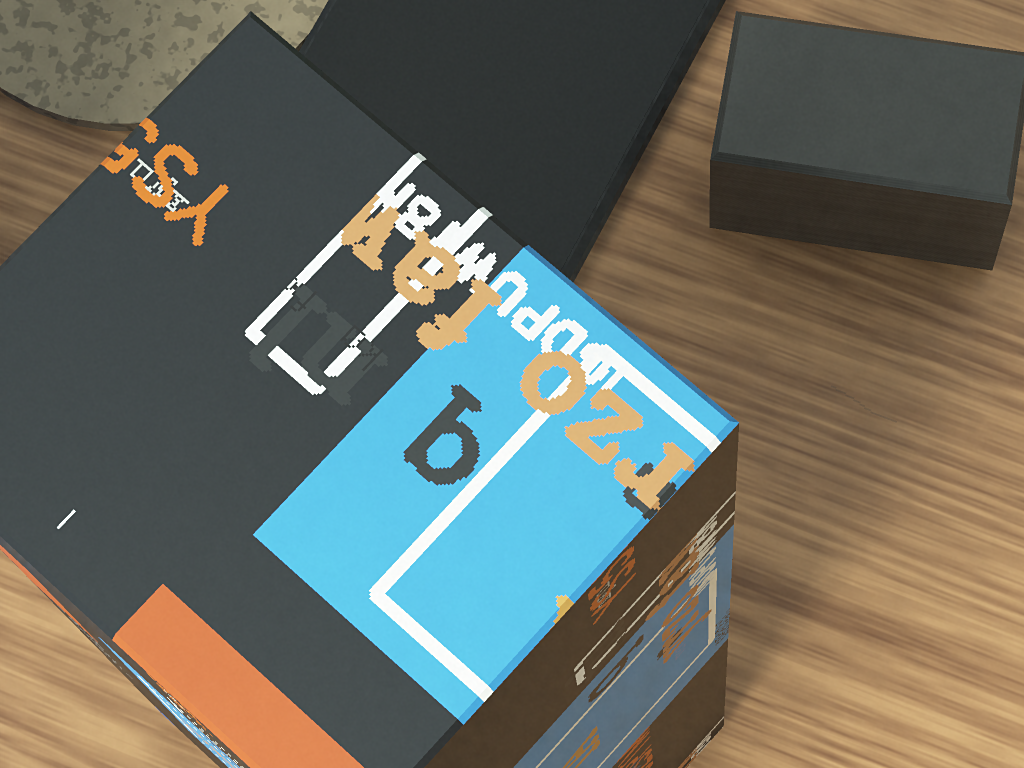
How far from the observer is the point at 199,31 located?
0.586m

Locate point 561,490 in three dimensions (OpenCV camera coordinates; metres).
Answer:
(0.006, 0.012, 0.345)

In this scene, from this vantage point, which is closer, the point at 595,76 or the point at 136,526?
the point at 136,526

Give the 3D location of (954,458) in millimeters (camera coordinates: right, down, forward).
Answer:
(83, 14, 556)

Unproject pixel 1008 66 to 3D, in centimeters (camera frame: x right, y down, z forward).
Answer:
(9.0, -5.7, 53.6)

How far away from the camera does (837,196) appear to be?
1.777 ft

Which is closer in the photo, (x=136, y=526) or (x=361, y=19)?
(x=136, y=526)

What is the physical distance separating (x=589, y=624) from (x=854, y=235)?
0.216m

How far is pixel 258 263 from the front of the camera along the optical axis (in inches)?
13.96

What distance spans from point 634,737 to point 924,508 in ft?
0.379

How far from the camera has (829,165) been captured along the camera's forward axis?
1.747ft

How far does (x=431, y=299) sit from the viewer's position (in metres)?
0.352

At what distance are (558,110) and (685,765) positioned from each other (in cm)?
12.8

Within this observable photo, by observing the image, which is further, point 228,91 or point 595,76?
point 595,76

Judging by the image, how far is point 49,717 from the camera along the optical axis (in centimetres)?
55.3

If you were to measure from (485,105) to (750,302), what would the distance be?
6.4cm

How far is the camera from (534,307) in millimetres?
351

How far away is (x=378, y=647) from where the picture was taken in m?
0.341

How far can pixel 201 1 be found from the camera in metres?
0.587

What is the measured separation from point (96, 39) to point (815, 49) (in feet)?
0.477

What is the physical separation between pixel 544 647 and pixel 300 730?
0.030 metres
